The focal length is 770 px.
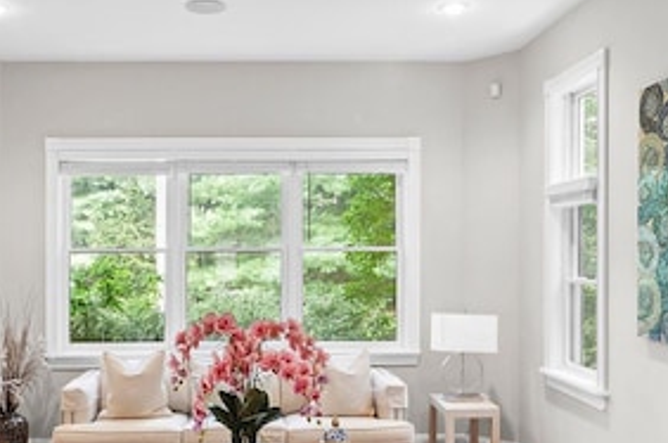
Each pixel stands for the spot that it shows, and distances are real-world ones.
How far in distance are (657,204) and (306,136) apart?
2.71m

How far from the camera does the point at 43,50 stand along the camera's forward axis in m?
5.17

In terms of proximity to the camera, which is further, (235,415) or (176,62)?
(176,62)

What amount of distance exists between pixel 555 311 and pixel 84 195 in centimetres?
339

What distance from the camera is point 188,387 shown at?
4.96 metres

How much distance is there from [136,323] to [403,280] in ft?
6.66

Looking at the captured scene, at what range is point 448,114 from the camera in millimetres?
5867

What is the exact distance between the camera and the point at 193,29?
4.75 metres

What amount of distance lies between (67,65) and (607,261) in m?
3.86

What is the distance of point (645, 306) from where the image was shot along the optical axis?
3766mm

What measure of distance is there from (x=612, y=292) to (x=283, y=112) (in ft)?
8.69

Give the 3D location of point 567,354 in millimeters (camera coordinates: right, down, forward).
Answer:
(1437, 841, 5043)

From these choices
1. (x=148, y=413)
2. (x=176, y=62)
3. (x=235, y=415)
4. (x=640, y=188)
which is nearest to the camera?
(x=235, y=415)

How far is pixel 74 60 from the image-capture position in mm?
5481

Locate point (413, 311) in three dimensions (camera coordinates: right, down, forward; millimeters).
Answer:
(560, 669, 5776)

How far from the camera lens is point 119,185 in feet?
18.6

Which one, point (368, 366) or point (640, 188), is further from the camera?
point (368, 366)

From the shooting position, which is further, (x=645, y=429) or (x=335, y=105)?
(x=335, y=105)

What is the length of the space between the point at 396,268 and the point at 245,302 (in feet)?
3.83

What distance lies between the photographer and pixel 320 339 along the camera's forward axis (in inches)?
227

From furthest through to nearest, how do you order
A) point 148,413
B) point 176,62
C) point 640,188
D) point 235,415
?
1. point 176,62
2. point 148,413
3. point 640,188
4. point 235,415

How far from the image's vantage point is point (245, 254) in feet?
18.9

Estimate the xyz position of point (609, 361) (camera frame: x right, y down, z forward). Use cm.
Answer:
(141, 74, 421)
